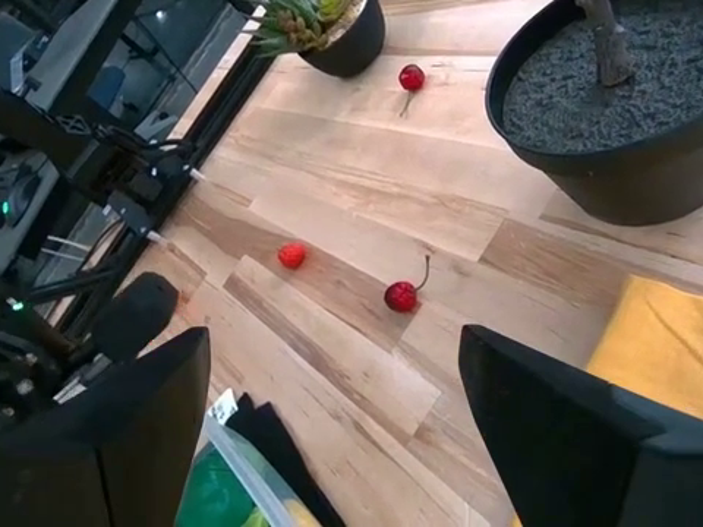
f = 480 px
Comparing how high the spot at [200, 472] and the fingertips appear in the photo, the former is lower.
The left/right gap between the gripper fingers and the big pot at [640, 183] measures 15.2 cm to the right.
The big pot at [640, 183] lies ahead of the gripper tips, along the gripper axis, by 12.8 cm.
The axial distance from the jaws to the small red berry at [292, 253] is 31.9 cm.
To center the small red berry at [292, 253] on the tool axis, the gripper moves 1.6 cm to the left and 8.9 cm down.
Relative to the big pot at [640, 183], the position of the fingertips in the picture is lower.
